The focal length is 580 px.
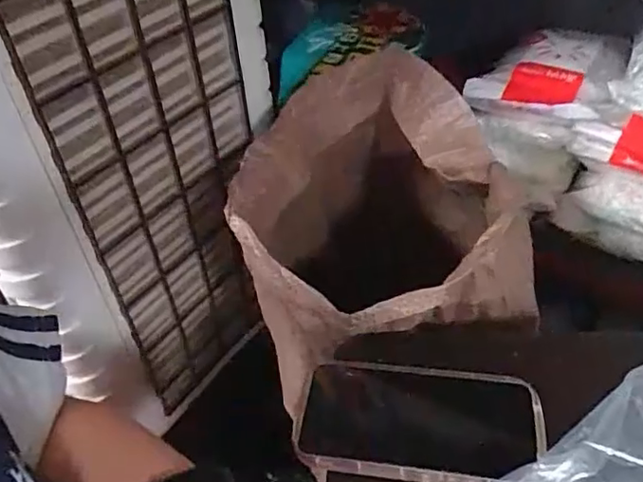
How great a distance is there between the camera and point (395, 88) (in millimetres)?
714

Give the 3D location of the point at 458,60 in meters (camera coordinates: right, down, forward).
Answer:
(0.273, -0.360, 1.163)

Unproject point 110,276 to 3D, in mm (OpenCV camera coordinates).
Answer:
(-239, 40, 661)

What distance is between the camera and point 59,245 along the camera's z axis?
0.58 metres

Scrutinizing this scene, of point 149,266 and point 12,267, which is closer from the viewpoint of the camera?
point 12,267

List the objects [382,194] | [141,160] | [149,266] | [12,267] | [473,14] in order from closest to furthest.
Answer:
[12,267] < [141,160] < [149,266] < [382,194] < [473,14]

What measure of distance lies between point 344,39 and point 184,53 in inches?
16.79

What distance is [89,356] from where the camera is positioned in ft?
2.23

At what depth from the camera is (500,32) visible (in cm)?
108.7

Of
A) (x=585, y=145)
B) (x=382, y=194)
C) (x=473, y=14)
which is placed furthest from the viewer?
(x=473, y=14)

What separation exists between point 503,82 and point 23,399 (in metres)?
0.71

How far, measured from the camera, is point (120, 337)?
694mm

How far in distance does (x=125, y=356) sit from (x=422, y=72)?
0.49 metres

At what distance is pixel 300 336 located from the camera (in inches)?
21.16

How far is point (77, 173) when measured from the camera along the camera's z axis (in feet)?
1.95

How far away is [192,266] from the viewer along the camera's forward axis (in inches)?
30.64

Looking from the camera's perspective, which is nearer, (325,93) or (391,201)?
(325,93)

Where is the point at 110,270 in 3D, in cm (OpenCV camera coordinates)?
(-23.8, 3.4, 65.7)

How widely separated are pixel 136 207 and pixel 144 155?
0.207 feet

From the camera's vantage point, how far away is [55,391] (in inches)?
14.20

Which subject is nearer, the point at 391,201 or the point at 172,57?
the point at 172,57

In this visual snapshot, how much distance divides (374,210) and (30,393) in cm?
63.5

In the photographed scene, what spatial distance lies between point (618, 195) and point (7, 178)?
2.435 ft
